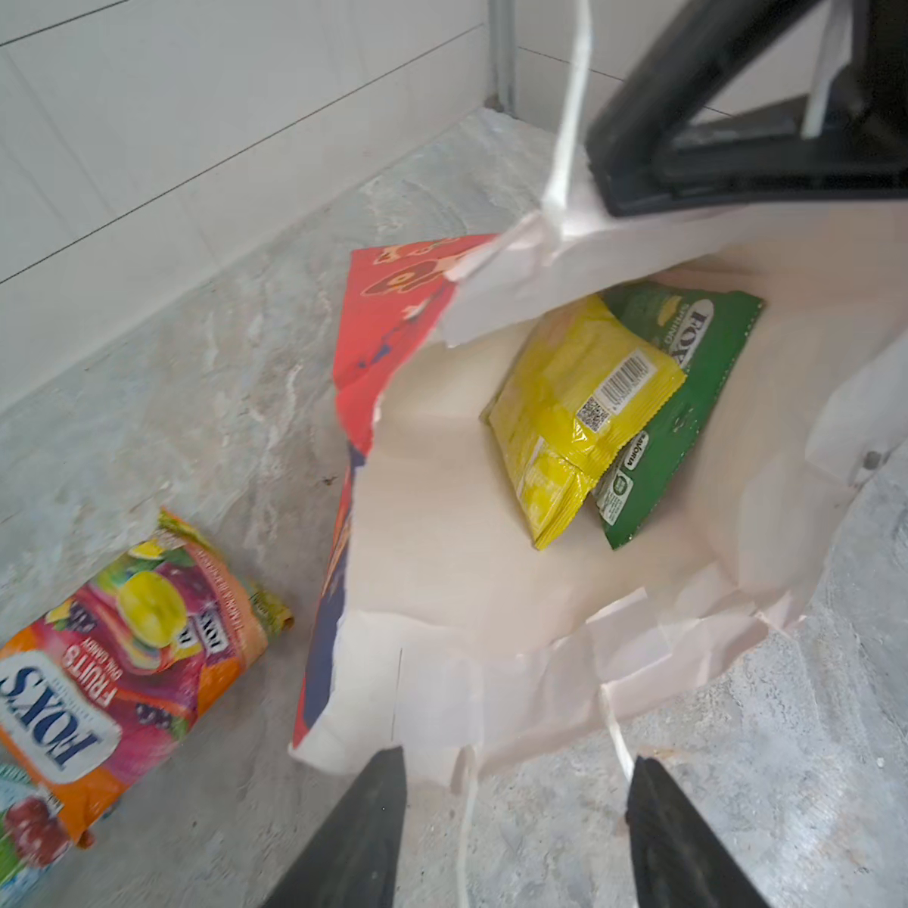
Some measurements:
Need to align with the green snack at pixel (694, 365): what's my horizontal and vertical correction?
Right 3 inches, up 1 inch.
how far in front of the tool tip is the yellow snack at pixel (579, 409), along the approach
7 inches.
From where this photo was taken, how far away is the green snack at pixel (694, 365)?
9 inches.
For alignment with the yellow snack at pixel (579, 409), is a left correction of the hand required?
No.
